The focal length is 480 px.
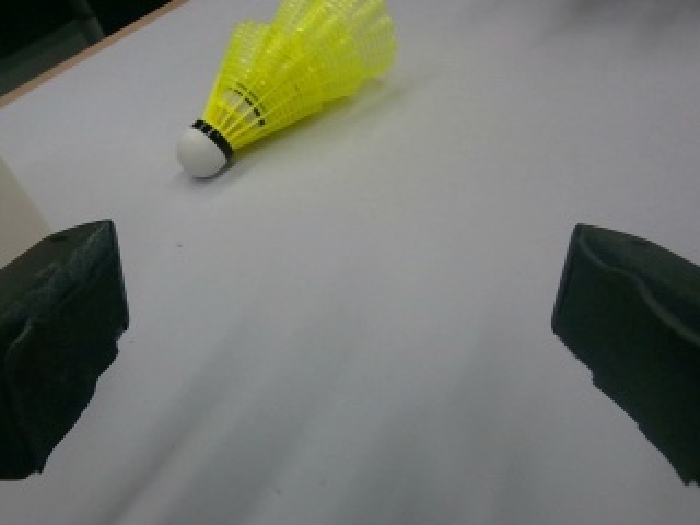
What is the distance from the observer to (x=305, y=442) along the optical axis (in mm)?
143

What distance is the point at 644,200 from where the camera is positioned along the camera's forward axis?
7.79 inches

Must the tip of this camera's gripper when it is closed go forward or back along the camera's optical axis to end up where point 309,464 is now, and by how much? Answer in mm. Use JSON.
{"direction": "forward", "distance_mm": 31}

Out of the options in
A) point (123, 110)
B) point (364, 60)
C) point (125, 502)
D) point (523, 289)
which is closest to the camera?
point (125, 502)

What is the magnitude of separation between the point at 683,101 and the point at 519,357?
173mm

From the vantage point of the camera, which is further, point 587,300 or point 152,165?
point 152,165

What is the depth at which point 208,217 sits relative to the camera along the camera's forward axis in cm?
23.0

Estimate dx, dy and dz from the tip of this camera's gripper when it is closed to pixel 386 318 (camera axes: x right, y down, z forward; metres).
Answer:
(0.018, 0.025, 0.065)

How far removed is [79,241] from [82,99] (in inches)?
13.97

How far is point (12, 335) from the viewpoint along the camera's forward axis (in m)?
0.061

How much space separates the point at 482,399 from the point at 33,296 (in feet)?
0.405

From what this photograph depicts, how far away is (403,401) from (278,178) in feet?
0.457

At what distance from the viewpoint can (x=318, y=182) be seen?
0.778 feet

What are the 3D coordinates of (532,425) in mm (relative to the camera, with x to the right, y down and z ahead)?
(51, 46, 139)

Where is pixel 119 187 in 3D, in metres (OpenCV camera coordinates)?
(-0.133, -0.043, 0.262)

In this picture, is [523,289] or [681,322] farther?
[523,289]

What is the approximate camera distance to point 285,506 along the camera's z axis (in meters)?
0.131

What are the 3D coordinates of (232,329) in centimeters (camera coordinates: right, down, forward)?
(-4.5, 2.5, 17.8)

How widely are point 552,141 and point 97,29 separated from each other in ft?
6.078

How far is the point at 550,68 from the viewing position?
0.284 meters

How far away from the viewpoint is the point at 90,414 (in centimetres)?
15.9

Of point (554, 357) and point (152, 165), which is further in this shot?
point (152, 165)

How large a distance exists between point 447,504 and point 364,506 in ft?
0.072

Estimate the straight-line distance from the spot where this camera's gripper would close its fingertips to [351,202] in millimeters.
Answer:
117

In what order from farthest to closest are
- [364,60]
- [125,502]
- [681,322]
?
[364,60] → [125,502] → [681,322]

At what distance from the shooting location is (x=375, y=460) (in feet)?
0.451

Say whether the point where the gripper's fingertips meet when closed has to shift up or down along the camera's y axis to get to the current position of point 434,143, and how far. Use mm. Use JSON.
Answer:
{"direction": "up", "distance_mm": 56}
